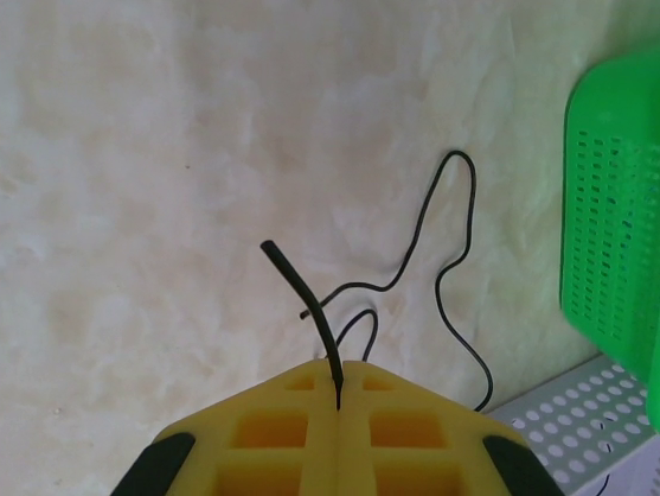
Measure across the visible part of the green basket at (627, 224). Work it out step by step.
Actual size ≈ 19.6 cm
Opposite edges: (640, 49), (640, 380)
Size in pixels = 380 − 49 = 331 px
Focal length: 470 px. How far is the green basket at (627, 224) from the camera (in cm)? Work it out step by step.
Depth = focal length × actual size ÷ size in pixels = 470 × 19.6 ÷ 331 = 27.8 cm
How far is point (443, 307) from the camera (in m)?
0.293
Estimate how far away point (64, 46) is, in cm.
16.2
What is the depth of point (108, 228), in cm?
18.5
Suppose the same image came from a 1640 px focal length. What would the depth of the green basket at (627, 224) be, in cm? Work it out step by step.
Depth = focal length × actual size ÷ size in pixels = 1640 × 19.6 ÷ 331 = 97.1 cm
